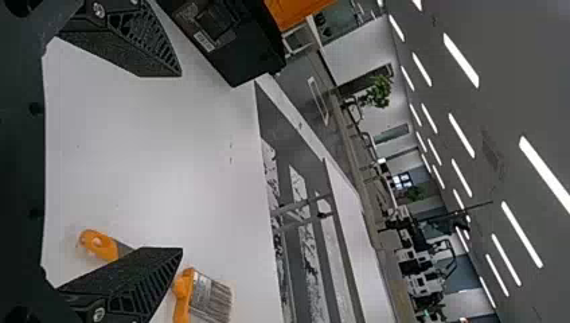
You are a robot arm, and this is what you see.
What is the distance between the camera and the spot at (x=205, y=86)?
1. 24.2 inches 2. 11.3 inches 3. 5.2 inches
1.

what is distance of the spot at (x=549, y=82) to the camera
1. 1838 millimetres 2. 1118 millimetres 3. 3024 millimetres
3.

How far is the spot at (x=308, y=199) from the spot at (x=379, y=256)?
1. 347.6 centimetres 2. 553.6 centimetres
2.

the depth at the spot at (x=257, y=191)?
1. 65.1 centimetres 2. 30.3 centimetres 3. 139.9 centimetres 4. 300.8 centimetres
1.

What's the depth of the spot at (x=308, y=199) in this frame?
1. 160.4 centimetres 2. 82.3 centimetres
1.

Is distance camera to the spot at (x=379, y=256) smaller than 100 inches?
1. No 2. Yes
1.

